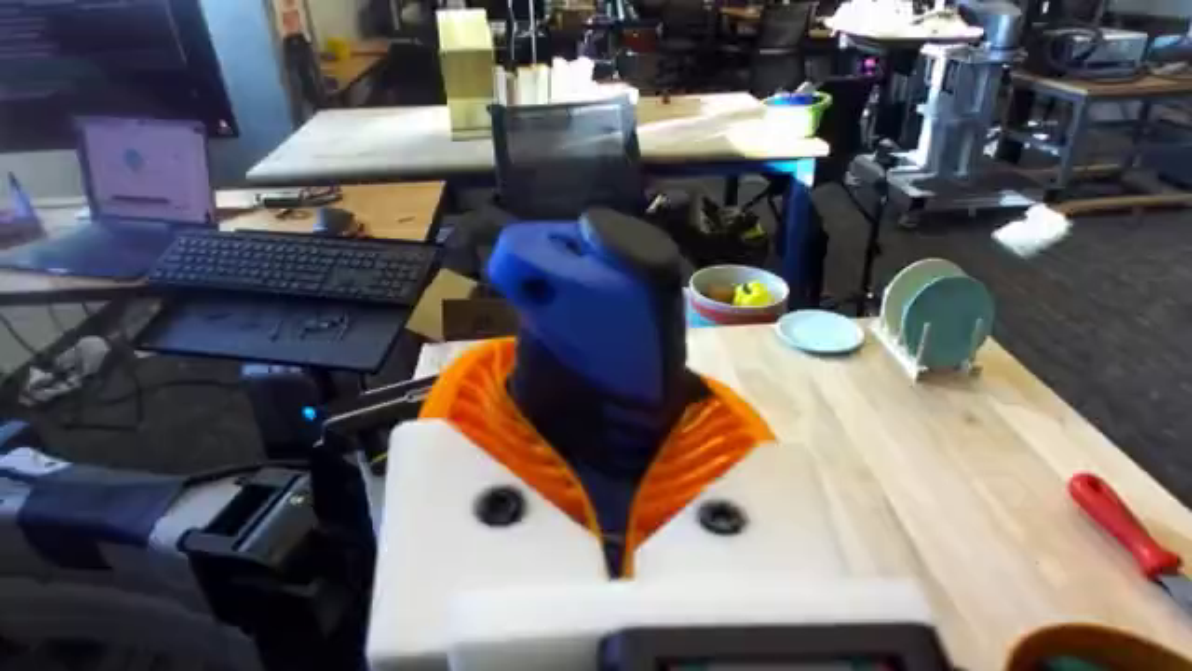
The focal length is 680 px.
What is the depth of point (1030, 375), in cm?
83.3
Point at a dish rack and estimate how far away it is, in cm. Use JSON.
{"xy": [932, 317], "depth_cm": 81.4}
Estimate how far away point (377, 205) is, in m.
1.778
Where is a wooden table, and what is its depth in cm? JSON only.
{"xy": [932, 468], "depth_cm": 69.0}
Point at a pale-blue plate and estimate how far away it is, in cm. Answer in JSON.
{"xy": [820, 332], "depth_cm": 93.1}
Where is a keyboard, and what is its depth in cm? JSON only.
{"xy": [300, 265], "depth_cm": 105.8}
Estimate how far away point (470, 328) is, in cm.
105.9
